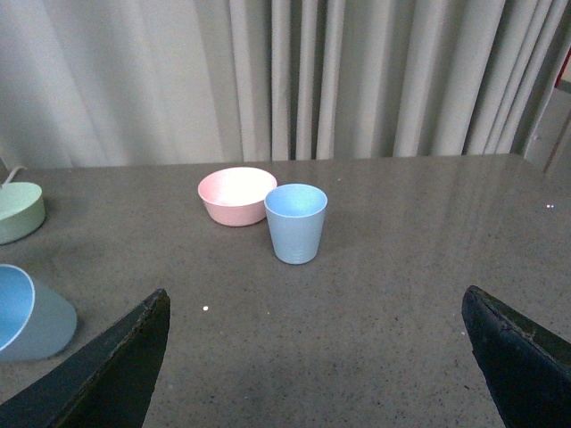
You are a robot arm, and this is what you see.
Query: Could you estimate how far pixel <505, 383> is from the camera? A rough figure will do. Use a full sentence.
Result: The z-distance from the camera to pixel <505, 383> is 3 in.
Query: depth of the point at <31, 313>
A rough figure will do. Use a full sentence.
Result: Along the camera's viewing axis, the point at <31, 313> is 12 in out.
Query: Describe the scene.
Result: A dark speckled table stands in front of a pale pleated curtain. A pink bowl and an upright light blue cup sit near the back, while another blue cup lies on its side at the left near a pale green container. Two dark gripper fingers reach in from the bottom corners.
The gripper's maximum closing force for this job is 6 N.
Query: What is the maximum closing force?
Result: The maximum closing force is 6 N.
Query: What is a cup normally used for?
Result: A cup is normally used for holding drinks.
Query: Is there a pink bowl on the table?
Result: Yes, a pink bowl is on the table.
